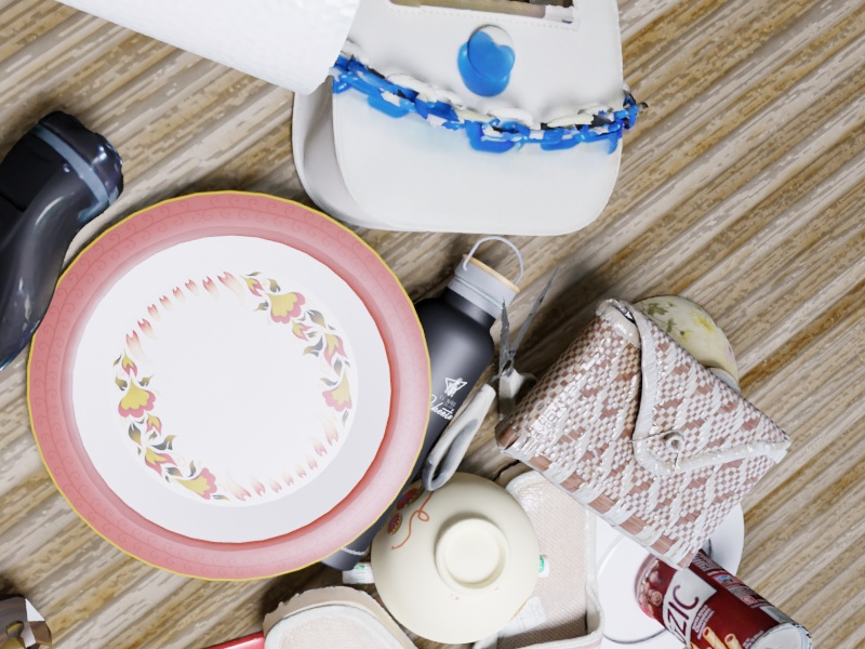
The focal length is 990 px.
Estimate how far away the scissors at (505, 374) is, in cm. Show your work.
Edge pixels: (555, 271), (441, 486)
True size parallel to the image plane ≈ 15.7 cm
Apparent size = √((555 − 441)² + (486 − 271)²) = 243 px
Depth = focal length × true size / apparent size = 990 × 15.7 / 243 = 64.0 cm
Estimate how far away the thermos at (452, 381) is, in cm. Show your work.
Edge pixels: (482, 237), (353, 566)
True size parallel to the image plane ≈ 22.6 cm
Apparent size = √((482 − 353)² + (566 − 237)²) = 353 px
Depth = focal length × true size / apparent size = 990 × 22.6 / 353 = 63.4 cm
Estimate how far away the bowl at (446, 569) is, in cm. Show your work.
Edge pixels: (370, 561), (542, 561)
True size parallel to the image plane ≈ 11.4 cm
Apparent size = 542 − 370 = 172 px
Depth = focal length × true size / apparent size = 990 × 11.4 / 172 = 65.6 cm
